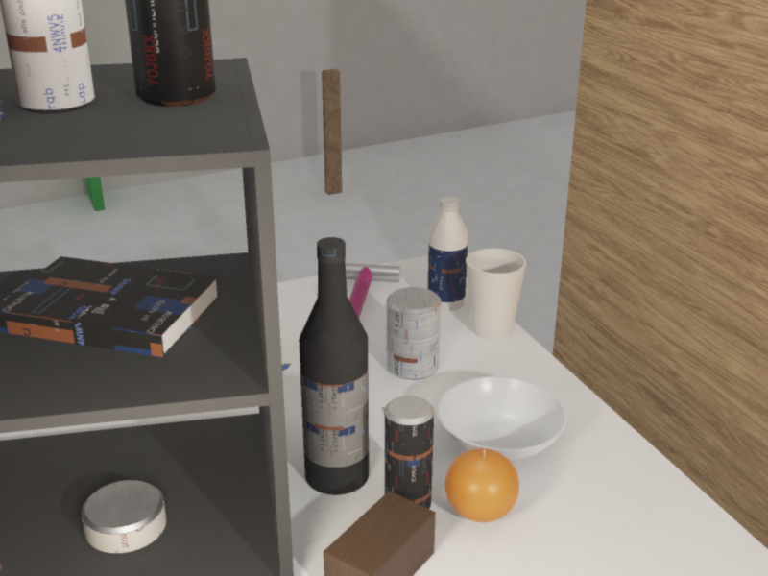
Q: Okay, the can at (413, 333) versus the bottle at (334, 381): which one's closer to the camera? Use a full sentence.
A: Of the can at (413, 333) and the bottle at (334, 381), the lower depth value goes to the bottle.
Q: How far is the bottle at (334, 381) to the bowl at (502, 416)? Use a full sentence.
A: The direct distance between the bottle at (334, 381) and the bowl at (502, 416) works out to 1.0 feet.
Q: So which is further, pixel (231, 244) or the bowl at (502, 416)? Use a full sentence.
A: From the camera's viewpoint, the farther of pixel (231, 244) and the bowl at (502, 416) is pixel (231, 244).
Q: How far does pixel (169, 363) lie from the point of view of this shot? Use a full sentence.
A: The camera is separated from pixel (169, 363) by 3.0 feet.
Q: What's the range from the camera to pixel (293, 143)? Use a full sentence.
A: The camera sees pixel (293, 143) at a depth of 12.8 feet.
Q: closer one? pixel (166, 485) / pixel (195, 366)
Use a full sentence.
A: Between pixel (166, 485) and pixel (195, 366), the one more in the foreground is pixel (195, 366).
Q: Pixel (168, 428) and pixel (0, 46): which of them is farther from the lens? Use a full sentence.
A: In this photo, of pixel (168, 428) and pixel (0, 46), the more distant one is pixel (0, 46).
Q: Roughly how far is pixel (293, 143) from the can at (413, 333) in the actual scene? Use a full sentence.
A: The can at (413, 333) lies at a distance from pixel (293, 143) of about 9.0 feet.
